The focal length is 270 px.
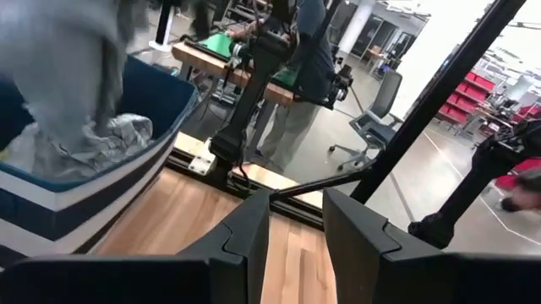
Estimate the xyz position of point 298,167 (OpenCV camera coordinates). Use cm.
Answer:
(26.7, 13.7, 280.2)

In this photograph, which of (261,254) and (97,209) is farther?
(97,209)

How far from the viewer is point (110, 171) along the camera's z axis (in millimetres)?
332

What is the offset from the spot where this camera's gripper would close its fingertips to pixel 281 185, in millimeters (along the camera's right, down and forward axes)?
(16, 79, 751)

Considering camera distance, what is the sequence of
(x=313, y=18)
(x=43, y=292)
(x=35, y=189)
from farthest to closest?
(x=313, y=18)
(x=35, y=189)
(x=43, y=292)

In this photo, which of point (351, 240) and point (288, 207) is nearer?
point (351, 240)

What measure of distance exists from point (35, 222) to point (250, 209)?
1.165 feet

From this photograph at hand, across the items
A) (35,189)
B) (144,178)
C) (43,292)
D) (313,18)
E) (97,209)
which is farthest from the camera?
(313,18)

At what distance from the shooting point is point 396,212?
2.673 metres

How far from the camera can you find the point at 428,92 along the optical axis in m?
0.562

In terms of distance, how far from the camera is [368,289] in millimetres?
66

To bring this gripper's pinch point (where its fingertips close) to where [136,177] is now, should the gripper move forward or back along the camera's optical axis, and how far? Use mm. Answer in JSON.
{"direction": "forward", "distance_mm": 335}

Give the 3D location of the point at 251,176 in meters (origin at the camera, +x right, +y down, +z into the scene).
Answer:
(-0.064, 0.066, 0.832)

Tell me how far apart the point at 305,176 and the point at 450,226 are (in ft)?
6.626

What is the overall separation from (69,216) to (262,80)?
446 millimetres

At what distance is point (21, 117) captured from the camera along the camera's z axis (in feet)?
1.625

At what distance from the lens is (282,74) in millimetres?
1787

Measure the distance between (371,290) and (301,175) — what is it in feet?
8.721

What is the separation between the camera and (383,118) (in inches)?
121.05

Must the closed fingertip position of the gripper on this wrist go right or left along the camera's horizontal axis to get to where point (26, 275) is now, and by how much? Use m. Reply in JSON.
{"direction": "left", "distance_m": 0.042}

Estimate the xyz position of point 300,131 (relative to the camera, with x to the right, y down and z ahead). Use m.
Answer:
(0.215, -0.176, 2.112)

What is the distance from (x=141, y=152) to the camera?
15.14 inches

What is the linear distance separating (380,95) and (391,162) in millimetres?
2658

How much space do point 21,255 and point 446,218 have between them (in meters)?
0.845

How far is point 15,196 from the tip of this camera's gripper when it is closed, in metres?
0.338

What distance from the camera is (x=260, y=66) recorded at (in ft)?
2.025

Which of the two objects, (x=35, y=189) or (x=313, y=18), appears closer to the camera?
(x=35, y=189)
